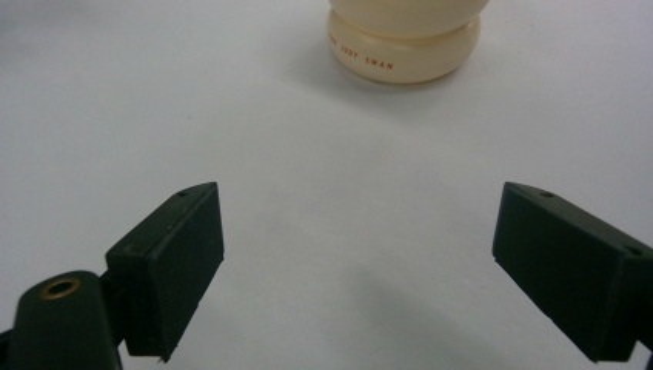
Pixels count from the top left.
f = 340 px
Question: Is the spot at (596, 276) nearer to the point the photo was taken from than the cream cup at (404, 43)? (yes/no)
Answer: yes

